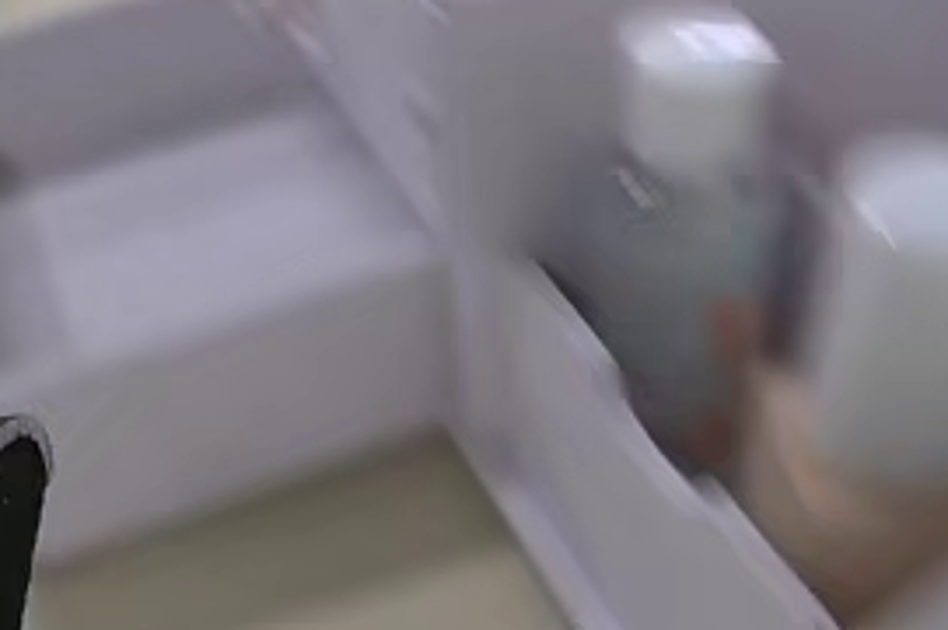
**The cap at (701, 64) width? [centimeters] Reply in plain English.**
I'd put it at 2.4 centimetres.

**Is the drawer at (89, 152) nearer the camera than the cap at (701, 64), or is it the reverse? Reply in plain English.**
The nearer one is the cap.

